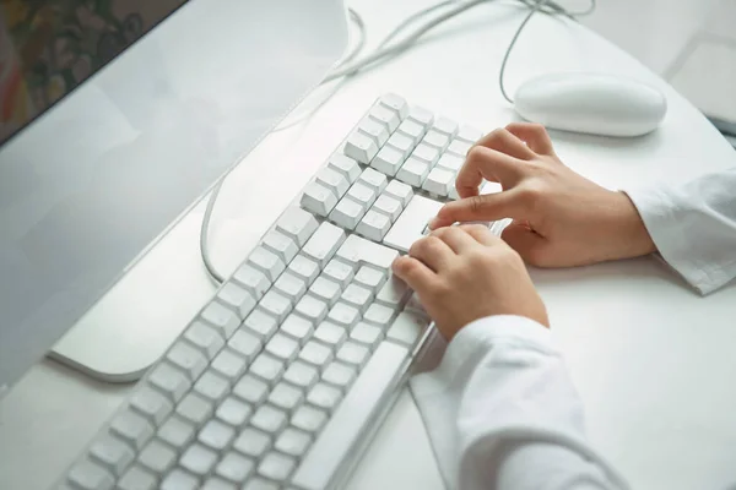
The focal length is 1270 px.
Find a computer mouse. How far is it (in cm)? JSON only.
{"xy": [591, 104], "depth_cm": 84.5}
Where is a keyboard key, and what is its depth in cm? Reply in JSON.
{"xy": [407, 328], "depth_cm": 72.5}
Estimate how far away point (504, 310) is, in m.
0.718
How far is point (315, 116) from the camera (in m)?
0.886
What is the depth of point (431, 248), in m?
0.744
